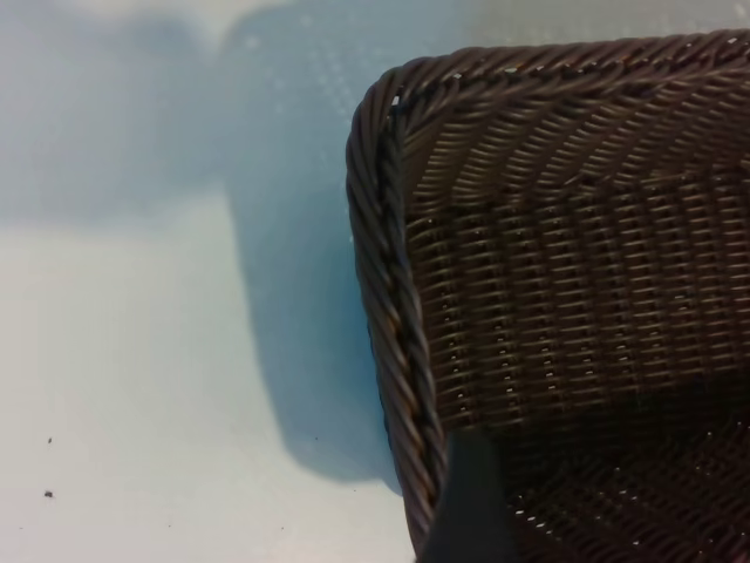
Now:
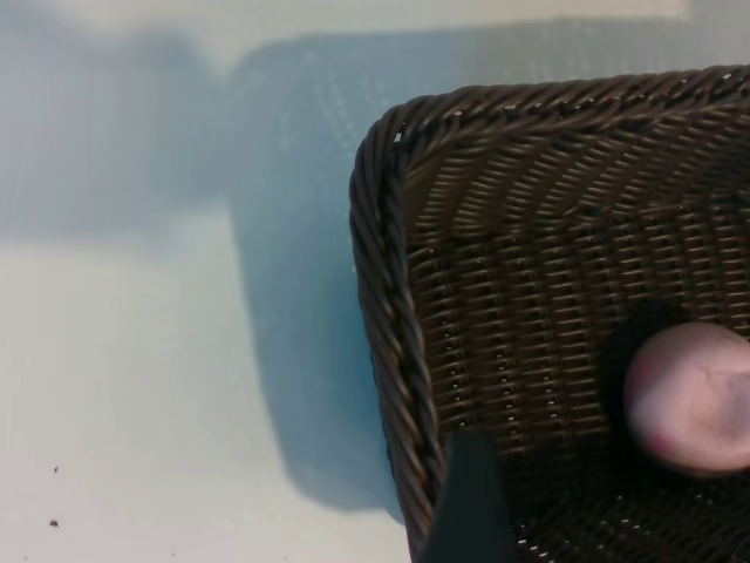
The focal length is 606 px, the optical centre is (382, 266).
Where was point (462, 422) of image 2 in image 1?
[460, 394]
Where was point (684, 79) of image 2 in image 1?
[689, 43]
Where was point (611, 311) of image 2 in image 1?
[611, 282]
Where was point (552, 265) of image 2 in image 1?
[552, 236]
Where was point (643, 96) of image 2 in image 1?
[647, 60]
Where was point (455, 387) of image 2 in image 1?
[453, 359]
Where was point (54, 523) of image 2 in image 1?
[49, 494]
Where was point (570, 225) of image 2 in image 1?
[570, 195]
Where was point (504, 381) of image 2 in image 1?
[503, 353]
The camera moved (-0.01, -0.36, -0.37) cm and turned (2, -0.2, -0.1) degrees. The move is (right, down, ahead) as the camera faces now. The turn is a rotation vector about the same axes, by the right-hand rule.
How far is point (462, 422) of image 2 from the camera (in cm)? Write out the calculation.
Match in image 1: (460, 394)
Lens distortion: small
With the camera's turn undone = (460, 394) rotated by (-2, 0.2, 0.1) degrees = (463, 416)
Parallax in y = 416 − 422 = -6 px, too small to triangulate
Depth by eye ≈ 25.9 cm
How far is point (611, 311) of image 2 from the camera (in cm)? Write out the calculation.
Match in image 1: (611, 282)
Lens distortion: small
With the camera's turn undone = (611, 282) rotated by (-2, 0.2, 0.1) degrees = (614, 304)
Parallax in y = 304 − 311 = -7 px, too small to triangulate
Depth by eye ≈ 27.8 cm
